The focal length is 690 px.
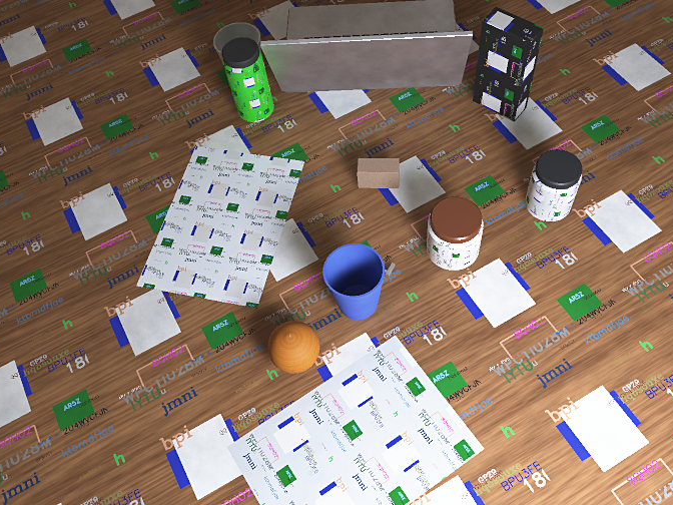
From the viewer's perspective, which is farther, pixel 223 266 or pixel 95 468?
pixel 223 266

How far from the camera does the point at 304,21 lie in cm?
140.3

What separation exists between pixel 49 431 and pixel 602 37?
1.199 meters

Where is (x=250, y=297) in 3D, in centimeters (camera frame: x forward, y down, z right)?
(110.6, 7.2, -13.8)

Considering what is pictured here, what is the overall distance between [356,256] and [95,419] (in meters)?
0.457

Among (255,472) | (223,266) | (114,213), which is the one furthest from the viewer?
(114,213)

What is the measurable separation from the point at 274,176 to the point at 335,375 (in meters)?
0.390

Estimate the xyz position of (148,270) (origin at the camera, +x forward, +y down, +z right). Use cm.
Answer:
(114.8, 2.9, -31.3)

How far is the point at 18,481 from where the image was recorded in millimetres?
988

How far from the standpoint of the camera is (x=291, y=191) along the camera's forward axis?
3.950ft

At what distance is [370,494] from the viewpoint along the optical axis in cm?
93.6

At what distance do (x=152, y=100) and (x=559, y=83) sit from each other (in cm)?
77.6

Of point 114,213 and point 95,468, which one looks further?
point 114,213

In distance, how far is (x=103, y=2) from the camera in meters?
1.506

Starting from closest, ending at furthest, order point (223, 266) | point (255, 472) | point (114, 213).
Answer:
point (255, 472) < point (223, 266) < point (114, 213)

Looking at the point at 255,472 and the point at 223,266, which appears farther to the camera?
the point at 223,266

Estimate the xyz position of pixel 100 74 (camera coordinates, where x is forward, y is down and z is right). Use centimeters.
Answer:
(139.3, -35.9, -47.7)

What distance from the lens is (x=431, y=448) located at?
3.149 ft

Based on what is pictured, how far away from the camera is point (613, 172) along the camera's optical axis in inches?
45.91

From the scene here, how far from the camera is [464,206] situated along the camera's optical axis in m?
1.045

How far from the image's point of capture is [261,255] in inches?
45.04

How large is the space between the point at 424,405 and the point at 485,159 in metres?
0.457

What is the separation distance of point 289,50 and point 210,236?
337 millimetres
